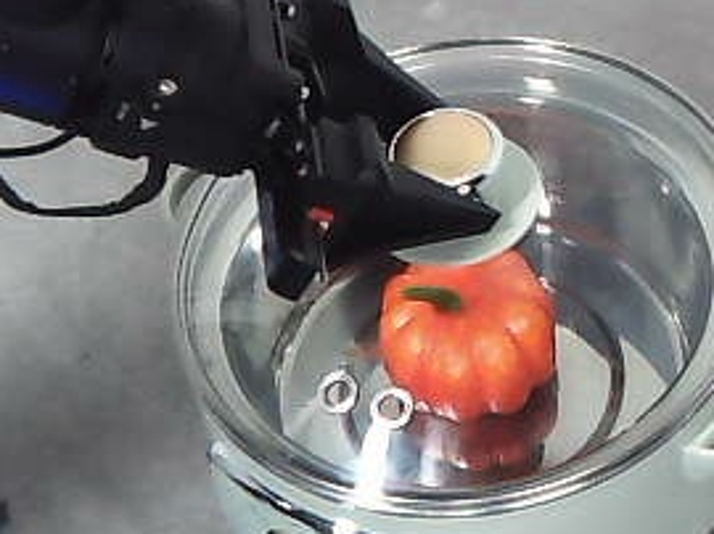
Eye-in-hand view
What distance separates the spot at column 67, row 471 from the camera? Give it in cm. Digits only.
62.1
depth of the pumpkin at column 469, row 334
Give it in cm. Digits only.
49.9
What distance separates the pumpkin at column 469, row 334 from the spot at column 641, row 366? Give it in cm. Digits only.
11.4
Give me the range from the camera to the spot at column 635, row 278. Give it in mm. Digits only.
562
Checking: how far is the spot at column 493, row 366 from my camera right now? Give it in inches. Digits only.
19.5
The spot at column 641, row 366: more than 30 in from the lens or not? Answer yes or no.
No.
